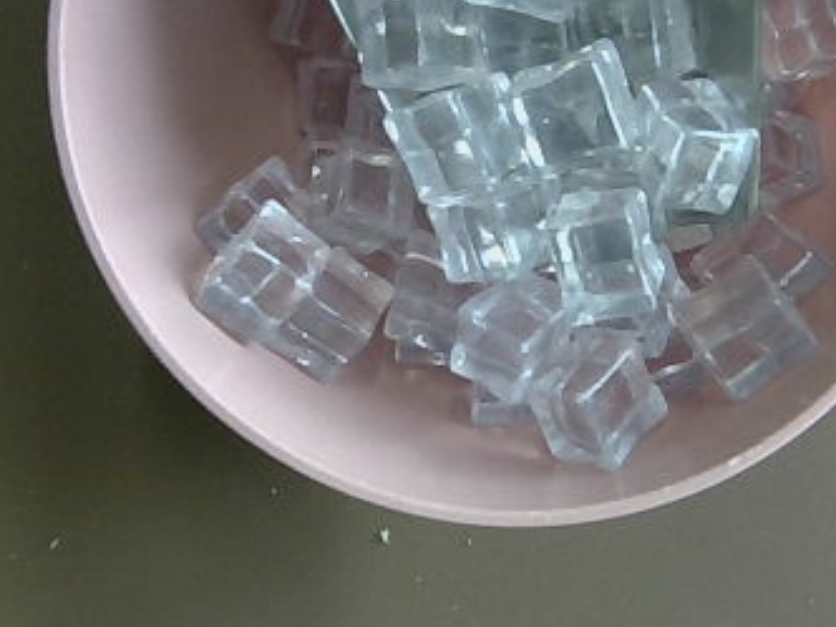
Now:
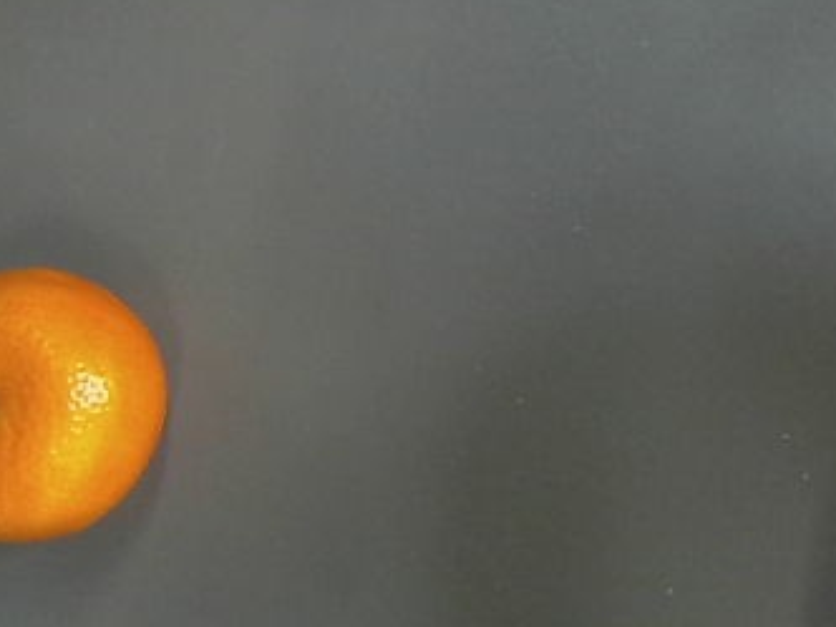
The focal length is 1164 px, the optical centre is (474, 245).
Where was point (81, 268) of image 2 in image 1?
out of view
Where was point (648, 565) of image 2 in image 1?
[2, 245]
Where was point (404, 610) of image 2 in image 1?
out of view
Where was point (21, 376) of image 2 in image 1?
out of view
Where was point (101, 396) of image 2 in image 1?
out of view
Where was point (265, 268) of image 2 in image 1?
out of view
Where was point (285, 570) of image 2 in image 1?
out of view
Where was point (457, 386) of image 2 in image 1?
out of view
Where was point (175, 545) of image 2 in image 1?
out of view
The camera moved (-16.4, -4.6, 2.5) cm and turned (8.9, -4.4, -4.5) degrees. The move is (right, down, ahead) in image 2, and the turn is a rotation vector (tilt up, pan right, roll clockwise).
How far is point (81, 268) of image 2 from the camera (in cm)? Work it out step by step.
In image 1: out of view, so can't triangulate
Depth ~ 34.9 cm
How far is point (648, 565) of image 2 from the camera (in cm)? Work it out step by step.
In image 1: (2, 245)
Lens distortion: small
Corrected for the turn = (2, 245) rotated by (-8.9, 4.4, 4.5) degrees = (94, 391)
Shift in x = 94 - 648 = -554 px
Pixels from centre = 94 - 474 = -380 px
Depth = (focal length * move right - pixels from centre * move ahead) / shift = (1164 * (-16.4) - (-380) * 2.5) / (-554) = (-19089.6 - (-950)) / (-554) = -18139.6 / (-554) = 32.7 cm
